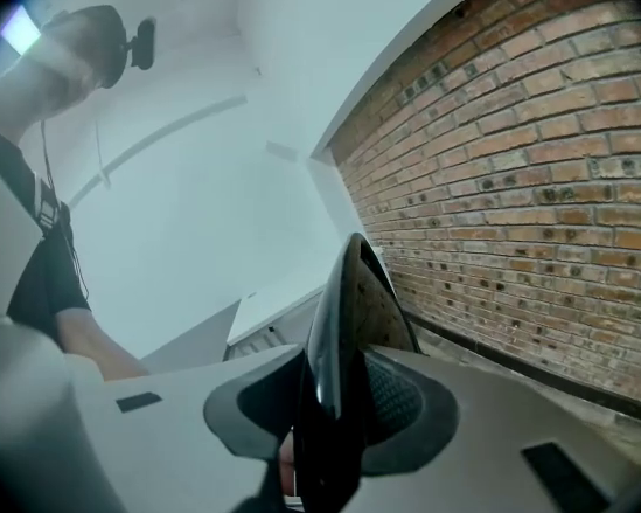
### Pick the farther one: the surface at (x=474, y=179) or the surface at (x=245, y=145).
the surface at (x=245, y=145)

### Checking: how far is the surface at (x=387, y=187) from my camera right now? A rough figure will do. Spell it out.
eighty-two centimetres

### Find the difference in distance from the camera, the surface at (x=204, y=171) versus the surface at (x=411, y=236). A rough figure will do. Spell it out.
sixteen centimetres

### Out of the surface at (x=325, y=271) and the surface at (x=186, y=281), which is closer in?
the surface at (x=325, y=271)

